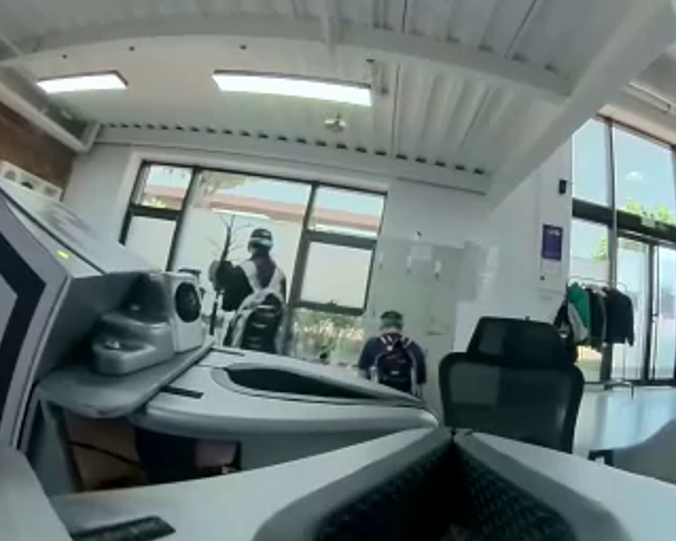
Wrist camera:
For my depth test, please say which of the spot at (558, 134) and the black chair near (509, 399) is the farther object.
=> the spot at (558, 134)
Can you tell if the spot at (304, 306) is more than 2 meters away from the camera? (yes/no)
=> yes
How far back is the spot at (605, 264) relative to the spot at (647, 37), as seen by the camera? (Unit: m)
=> approximately 2.48 meters
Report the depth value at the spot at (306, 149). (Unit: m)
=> approximately 3.79 meters
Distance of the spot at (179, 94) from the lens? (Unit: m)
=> approximately 3.26 meters
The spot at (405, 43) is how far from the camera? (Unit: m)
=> approximately 1.80 meters
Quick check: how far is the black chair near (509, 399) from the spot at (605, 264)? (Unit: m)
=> approximately 3.93 meters
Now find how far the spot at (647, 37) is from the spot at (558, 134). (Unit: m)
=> approximately 1.10 meters
